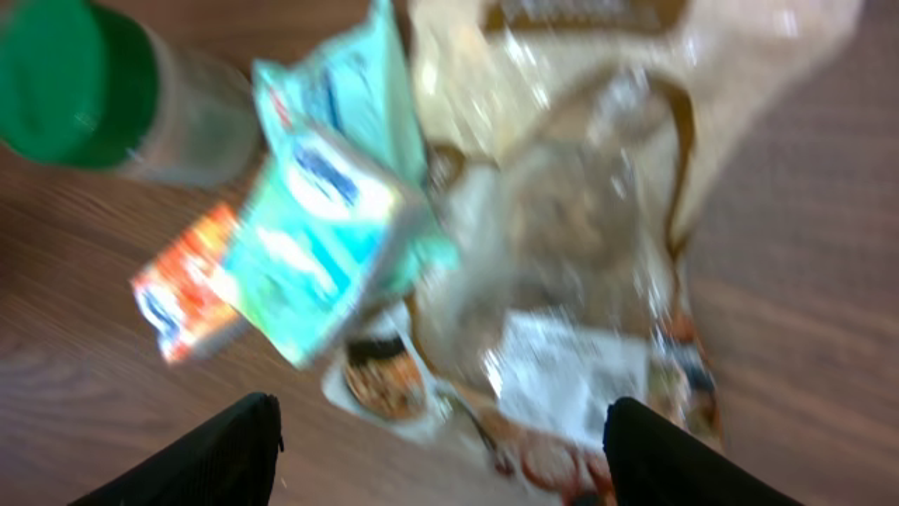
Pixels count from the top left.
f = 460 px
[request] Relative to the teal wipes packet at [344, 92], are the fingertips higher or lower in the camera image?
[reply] lower
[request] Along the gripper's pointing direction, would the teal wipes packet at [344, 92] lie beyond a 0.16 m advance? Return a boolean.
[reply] false
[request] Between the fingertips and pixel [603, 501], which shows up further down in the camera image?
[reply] pixel [603, 501]
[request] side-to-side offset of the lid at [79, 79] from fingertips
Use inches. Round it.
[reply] left 5 in
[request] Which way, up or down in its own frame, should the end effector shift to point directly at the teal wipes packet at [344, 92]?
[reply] up
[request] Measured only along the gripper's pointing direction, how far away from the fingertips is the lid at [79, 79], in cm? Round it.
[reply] 10 cm
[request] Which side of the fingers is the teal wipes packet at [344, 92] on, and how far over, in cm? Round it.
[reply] left 4 cm
